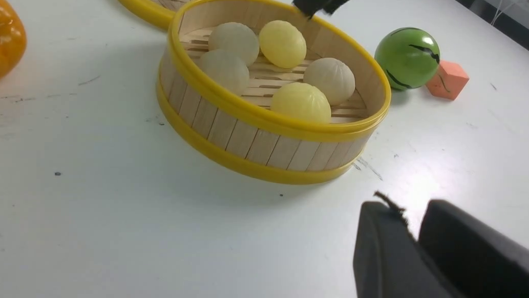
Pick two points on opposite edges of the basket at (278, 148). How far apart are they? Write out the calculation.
Actual size ≈ 19.3 cm
Opposite edges: (167, 46), (370, 135)
Apparent size = sqrt((370 - 167)^2 + (135 - 46)^2) = 222 px
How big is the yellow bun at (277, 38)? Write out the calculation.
Actual size ≈ 5.6 cm
Opposite edges: (264, 25), (301, 62)
Apparent size = sqrt((301 - 264)^2 + (62 - 25)^2) = 52 px
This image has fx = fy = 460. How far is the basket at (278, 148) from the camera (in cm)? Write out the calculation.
Distance from the camera = focal length * actual size / apparent size = 460 * 19.3 / 222 = 40.0 cm
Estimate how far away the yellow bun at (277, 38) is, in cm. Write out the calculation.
Distance from the camera = focal length * actual size / apparent size = 460 * 5.6 / 52 = 49.5 cm
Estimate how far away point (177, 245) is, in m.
0.323
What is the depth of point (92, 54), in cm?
45.9
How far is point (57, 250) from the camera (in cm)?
29.5
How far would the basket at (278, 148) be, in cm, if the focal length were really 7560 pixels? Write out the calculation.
Distance from the camera = focal length * actual size / apparent size = 7560 * 19.3 / 222 = 657.2 cm
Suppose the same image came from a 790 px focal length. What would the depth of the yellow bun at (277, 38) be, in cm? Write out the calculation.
Distance from the camera = focal length * actual size / apparent size = 790 * 5.6 / 52 = 85.1 cm
